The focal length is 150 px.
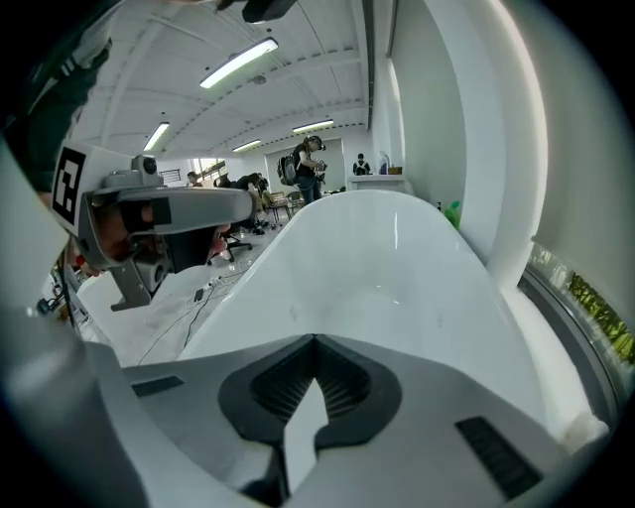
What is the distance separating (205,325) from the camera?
0.784 feet

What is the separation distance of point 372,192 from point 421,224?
14.47 inches

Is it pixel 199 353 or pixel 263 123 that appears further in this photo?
pixel 263 123

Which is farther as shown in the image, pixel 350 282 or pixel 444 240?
pixel 350 282

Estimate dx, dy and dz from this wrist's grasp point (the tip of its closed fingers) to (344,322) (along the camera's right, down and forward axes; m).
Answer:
(0.147, 0.266, 0.611)

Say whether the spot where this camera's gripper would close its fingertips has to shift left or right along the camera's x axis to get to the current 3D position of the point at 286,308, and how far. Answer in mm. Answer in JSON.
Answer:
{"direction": "left", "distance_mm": 102}

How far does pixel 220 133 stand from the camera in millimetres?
2931

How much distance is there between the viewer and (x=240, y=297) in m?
0.33

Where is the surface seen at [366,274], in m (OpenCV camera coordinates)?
(0.308, 0.092, 0.906)

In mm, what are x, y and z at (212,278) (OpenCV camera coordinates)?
(-1321, 238, 1685)

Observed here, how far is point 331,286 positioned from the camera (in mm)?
852

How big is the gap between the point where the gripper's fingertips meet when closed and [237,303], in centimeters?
27.7

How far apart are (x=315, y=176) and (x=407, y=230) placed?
1.59m

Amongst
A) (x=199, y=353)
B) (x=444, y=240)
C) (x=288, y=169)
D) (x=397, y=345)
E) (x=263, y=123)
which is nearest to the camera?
(x=199, y=353)

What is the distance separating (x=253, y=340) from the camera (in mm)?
338

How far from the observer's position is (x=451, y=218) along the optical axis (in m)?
0.56

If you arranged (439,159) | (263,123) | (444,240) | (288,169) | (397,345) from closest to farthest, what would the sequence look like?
(444,240) < (397,345) < (439,159) < (288,169) < (263,123)

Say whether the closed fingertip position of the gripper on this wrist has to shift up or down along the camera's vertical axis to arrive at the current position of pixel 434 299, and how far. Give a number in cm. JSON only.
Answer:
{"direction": "down", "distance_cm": 9.3}

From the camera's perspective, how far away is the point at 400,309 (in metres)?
0.71

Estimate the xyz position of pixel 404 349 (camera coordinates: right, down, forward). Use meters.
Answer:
(0.385, 0.398, 0.551)

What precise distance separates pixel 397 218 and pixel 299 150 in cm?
163.2

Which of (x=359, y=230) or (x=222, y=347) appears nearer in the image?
(x=222, y=347)

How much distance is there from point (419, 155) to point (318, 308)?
152.7cm

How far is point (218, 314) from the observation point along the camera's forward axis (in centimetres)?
26.7

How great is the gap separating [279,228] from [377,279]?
248.7cm

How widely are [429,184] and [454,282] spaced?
1.01m

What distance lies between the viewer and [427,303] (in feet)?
1.68
